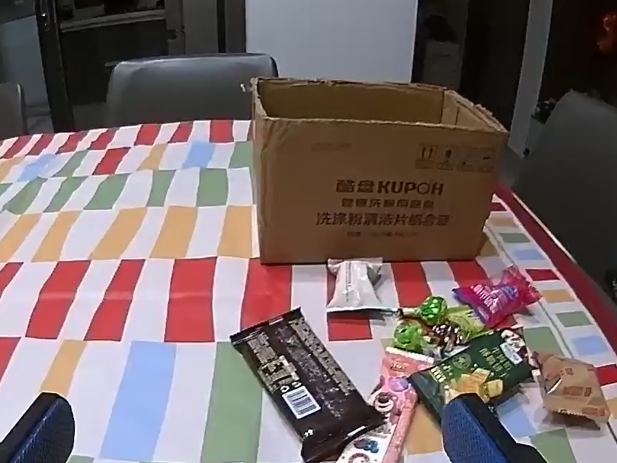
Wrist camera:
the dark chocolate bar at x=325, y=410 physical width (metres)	0.053
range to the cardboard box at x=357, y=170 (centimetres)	37.4
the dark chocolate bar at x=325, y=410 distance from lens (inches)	11.1
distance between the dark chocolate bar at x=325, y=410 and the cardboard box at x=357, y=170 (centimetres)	20.5
